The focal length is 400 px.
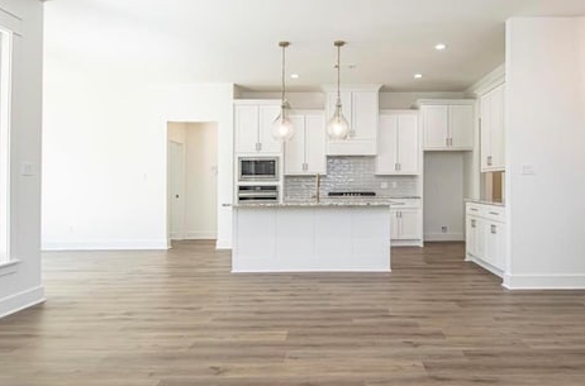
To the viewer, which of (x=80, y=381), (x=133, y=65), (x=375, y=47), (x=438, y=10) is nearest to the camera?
(x=80, y=381)

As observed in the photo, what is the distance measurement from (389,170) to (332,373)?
210 inches

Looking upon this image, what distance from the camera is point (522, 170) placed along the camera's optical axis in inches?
162

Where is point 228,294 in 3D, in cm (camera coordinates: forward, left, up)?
(425, 63, -103)

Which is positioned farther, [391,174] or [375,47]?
[391,174]

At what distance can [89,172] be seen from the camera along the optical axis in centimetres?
741

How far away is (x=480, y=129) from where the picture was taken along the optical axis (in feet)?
20.3

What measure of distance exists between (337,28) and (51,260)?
529cm

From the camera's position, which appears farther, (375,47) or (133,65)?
(133,65)

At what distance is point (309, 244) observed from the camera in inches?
208

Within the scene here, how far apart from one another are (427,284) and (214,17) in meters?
3.74

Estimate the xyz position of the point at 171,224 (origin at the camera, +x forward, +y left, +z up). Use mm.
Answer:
(8206, 2327, -606)

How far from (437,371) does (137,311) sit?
102 inches

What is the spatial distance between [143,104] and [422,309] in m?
5.96

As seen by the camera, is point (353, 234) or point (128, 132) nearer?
point (353, 234)

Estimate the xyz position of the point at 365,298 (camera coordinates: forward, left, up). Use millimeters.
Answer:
(3967, -726, -1029)

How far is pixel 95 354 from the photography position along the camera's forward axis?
2793 millimetres

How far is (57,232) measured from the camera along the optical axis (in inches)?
290

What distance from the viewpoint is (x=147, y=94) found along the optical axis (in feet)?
24.2

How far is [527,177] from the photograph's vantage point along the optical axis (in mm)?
4102

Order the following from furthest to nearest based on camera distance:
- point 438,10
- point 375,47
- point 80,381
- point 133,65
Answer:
point 133,65, point 375,47, point 438,10, point 80,381

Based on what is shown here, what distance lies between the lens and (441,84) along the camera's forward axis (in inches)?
278

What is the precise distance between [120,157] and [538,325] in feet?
22.2
